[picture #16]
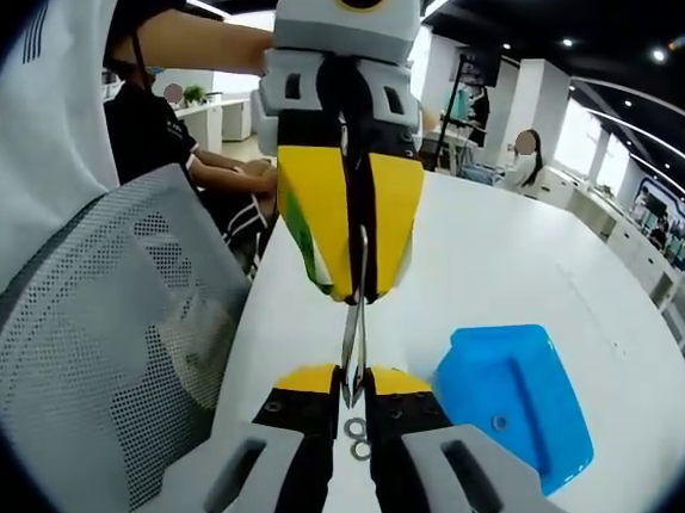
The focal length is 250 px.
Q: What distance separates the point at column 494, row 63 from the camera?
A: 1158 millimetres.
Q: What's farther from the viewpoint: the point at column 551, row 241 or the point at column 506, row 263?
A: The point at column 551, row 241.
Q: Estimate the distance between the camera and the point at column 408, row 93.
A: 104 millimetres.
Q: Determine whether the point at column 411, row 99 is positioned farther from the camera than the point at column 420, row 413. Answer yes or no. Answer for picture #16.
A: Yes.
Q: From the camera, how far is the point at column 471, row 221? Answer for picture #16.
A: 495 millimetres.
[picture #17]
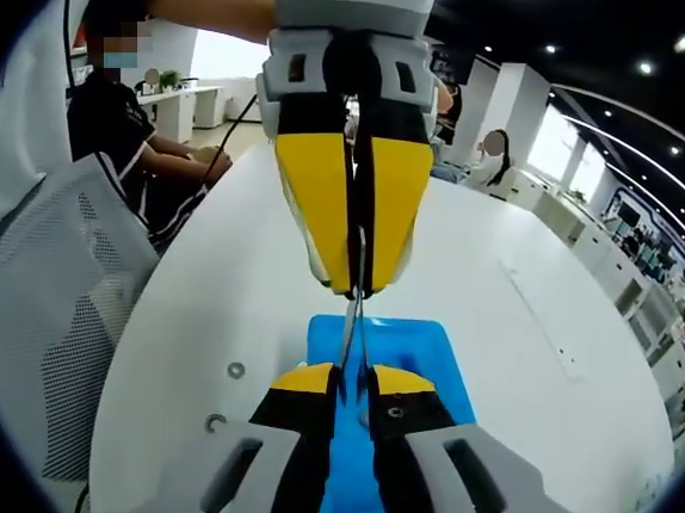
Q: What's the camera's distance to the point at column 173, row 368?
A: 171 millimetres.
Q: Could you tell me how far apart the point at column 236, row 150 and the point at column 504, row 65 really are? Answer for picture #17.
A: 4601 millimetres.
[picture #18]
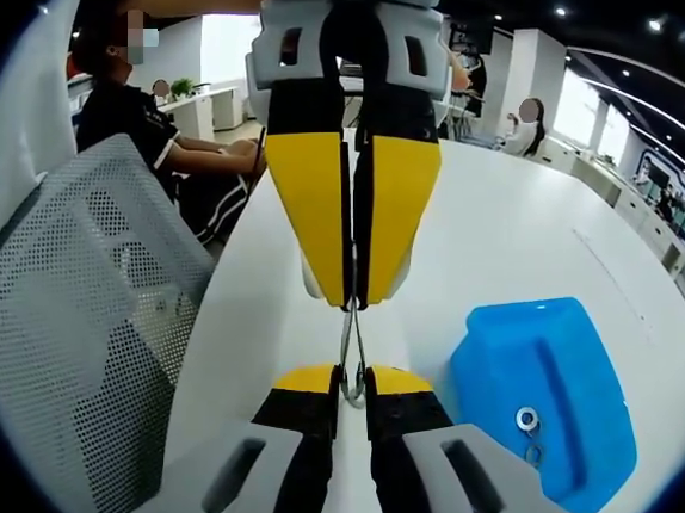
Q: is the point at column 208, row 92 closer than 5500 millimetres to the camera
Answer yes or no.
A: Yes.
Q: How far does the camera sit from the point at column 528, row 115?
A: 1375 millimetres.
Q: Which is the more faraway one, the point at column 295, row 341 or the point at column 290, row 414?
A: The point at column 295, row 341.
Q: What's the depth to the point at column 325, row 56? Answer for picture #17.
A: 84 millimetres.
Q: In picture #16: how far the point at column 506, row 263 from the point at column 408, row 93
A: 390 millimetres.
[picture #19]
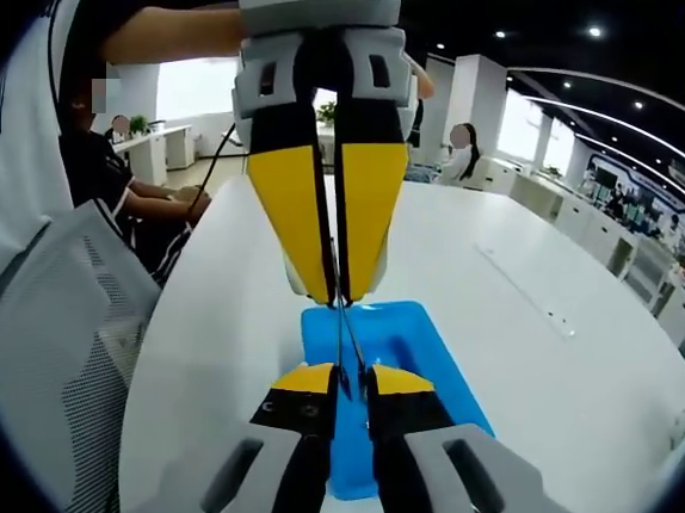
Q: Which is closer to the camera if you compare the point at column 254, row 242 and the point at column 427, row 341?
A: The point at column 427, row 341.
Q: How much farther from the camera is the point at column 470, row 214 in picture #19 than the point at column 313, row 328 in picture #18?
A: 488 millimetres.
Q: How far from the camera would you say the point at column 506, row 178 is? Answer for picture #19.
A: 2654 millimetres.
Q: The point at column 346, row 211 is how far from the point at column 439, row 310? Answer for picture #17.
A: 282 millimetres.
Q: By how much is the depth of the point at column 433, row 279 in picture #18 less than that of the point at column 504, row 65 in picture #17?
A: 2545 millimetres.
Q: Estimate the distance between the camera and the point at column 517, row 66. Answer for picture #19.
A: 2528 millimetres.
